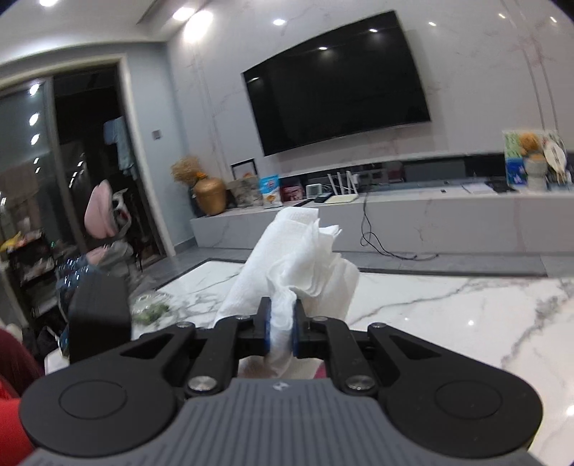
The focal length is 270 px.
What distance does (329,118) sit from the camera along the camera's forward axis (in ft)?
5.006

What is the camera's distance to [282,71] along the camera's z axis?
1559 mm

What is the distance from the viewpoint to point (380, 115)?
133.5cm

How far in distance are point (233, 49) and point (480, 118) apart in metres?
1.891

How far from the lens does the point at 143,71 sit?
216.6cm

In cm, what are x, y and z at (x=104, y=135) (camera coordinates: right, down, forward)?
(-204.6, -123.2, 240.6)

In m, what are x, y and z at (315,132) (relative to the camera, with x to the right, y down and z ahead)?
(0.208, -0.711, 1.621)

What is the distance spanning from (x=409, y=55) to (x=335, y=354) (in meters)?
1.587

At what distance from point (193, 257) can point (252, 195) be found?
2.613 feet

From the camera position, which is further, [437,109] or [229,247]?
[229,247]

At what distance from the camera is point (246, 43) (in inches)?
66.89

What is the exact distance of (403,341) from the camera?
0.077m

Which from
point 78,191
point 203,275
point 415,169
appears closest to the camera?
point 203,275

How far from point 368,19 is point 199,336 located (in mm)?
1732

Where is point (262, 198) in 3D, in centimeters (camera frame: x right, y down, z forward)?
(-15.8, -35.4, 211.3)

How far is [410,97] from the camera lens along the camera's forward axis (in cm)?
118.3

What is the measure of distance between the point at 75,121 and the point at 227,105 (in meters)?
1.909

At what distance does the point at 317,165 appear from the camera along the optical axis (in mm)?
1805

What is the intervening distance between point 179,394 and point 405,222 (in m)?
1.449

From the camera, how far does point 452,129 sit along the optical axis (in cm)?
118.1

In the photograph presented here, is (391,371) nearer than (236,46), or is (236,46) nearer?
(391,371)

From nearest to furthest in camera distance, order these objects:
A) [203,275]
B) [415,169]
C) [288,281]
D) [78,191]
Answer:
1. [288,281]
2. [203,275]
3. [415,169]
4. [78,191]
